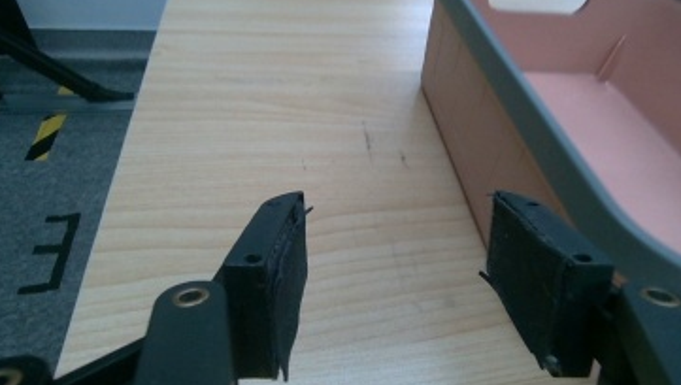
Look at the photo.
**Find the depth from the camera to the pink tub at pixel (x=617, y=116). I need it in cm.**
31.5 centimetres

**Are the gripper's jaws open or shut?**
The jaws are open, with a gap between them.

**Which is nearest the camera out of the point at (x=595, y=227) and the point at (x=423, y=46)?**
The point at (x=595, y=227)

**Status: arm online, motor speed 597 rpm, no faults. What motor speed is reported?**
597 rpm

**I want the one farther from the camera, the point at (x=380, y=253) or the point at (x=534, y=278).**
The point at (x=380, y=253)

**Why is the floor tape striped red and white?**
The striped floor tape is actually yellow and black.

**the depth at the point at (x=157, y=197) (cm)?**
22.7 centimetres

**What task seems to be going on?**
No clear task is visible, but the gripper is over a table and may be about to handle something there.

